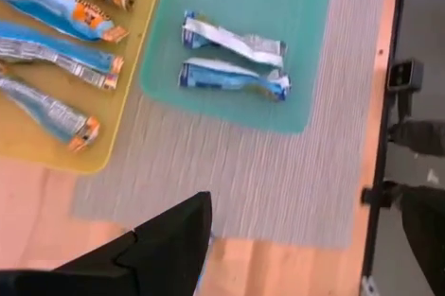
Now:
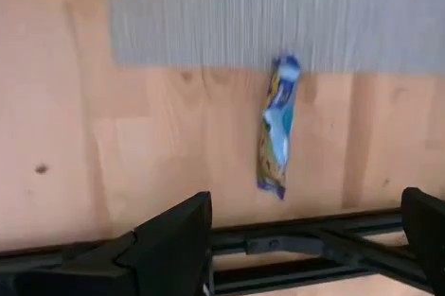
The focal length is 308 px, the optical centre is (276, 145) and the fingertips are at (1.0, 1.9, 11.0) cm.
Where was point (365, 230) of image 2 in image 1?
out of view
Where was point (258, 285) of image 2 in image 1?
out of view
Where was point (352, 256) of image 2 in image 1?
out of view
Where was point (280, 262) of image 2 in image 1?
out of view
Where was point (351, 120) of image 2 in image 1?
[250, 277]
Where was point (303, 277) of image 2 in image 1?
out of view
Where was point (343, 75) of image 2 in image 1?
[246, 240]
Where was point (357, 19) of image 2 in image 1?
[259, 202]
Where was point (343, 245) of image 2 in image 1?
out of view
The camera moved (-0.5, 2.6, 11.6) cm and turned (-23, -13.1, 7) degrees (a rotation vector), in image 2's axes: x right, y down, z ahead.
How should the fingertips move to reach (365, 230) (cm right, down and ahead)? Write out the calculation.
Match in image 1: out of view, so can't triangulate
Estimated depth ≈ 33.9 cm
Right of the camera = (x - centre x) × depth / focal length = (365 - 276) × 33.9 / 308 = 9.8 cm
Down from the camera = (y - centre y) × depth / focal length = (230 - 145) × 33.9 / 308 = 9.4 cm
Offset = (right, down, depth) - fingertips = (9.8, 9.4, 33.9) - (1.0, 1.9, 11.0) = (8.8, 7.5, 22.9) cm
Between the fingers? no
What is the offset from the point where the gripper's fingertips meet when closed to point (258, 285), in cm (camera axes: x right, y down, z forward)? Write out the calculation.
Match in image 1: out of view, so can't triangulate
Estimated depth ≈ 33.0 cm
Right of the camera = (x - centre x) × depth / focal length = (258 - 276) × 33.0 / 308 = -1.9 cm
Down from the camera = (y - centre y) × depth / focal length = (285 - 145) × 33.0 / 308 = 15.0 cm
Offset = (right, down, depth) - fingertips = (-1.9, 15.0, 33.0) - (1.0, 1.9, 11.0) = (-2.9, 13.1, 22.0) cm
Between the fingers? no
